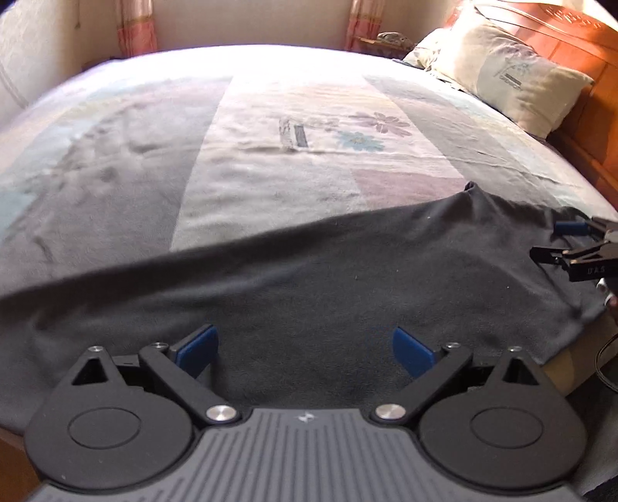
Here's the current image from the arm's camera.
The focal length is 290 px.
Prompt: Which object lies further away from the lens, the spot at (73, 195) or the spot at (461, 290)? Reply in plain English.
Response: The spot at (73, 195) is deeper.

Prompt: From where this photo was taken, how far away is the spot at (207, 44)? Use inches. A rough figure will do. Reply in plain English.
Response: Close to 70 inches.

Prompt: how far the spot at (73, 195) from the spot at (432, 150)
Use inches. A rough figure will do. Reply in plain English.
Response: 19 inches or so.

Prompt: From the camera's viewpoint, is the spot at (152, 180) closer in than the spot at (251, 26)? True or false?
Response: True.

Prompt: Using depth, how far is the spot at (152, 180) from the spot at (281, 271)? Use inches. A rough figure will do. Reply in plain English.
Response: 7 inches or so.

